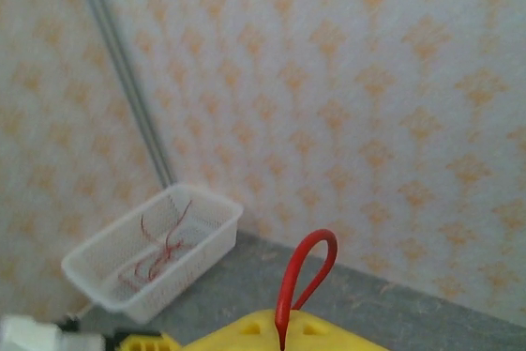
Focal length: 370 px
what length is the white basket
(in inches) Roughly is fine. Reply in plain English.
I make the white basket about 14 inches.
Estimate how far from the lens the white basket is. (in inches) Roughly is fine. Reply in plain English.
Its depth is about 34 inches.
